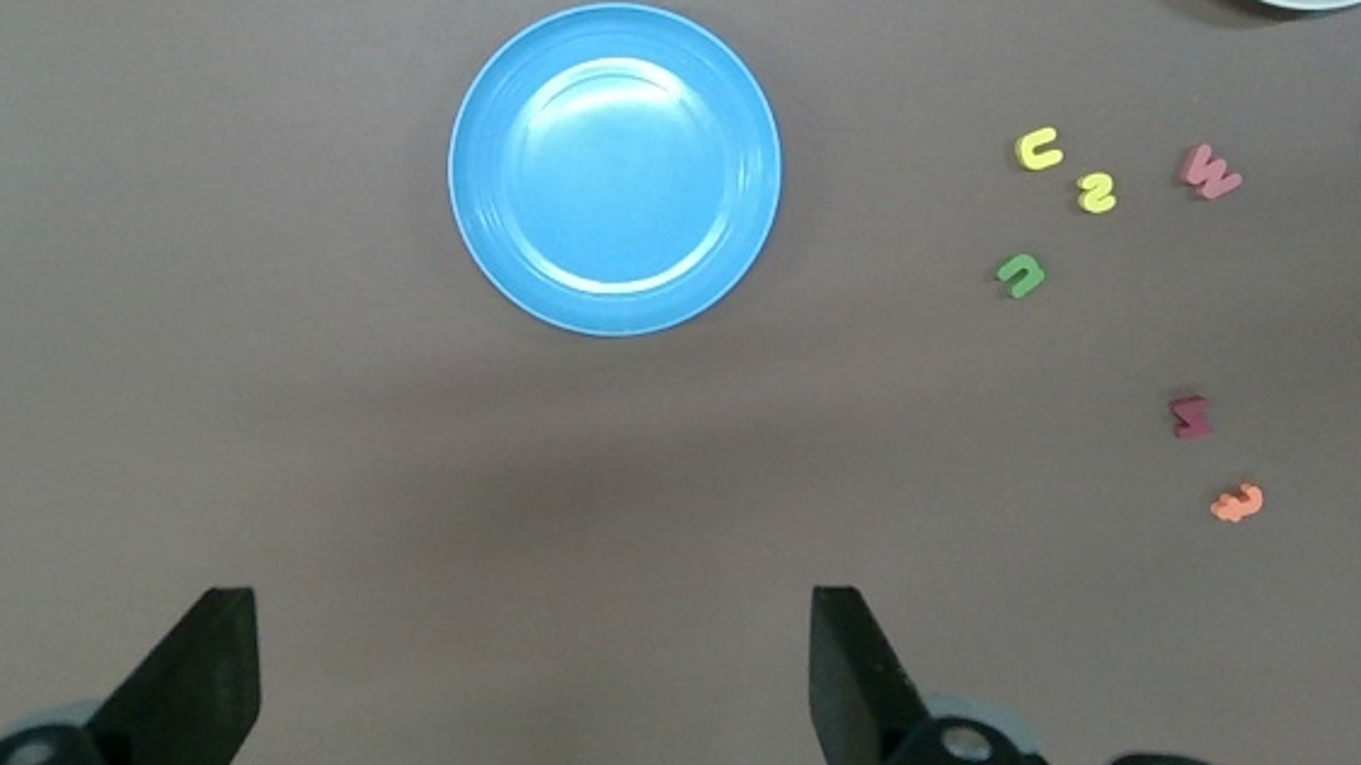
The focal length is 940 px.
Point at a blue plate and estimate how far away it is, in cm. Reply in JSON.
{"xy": [613, 151], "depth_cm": 57.5}
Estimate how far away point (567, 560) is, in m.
0.61
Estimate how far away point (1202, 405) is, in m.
0.60
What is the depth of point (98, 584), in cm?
61.0
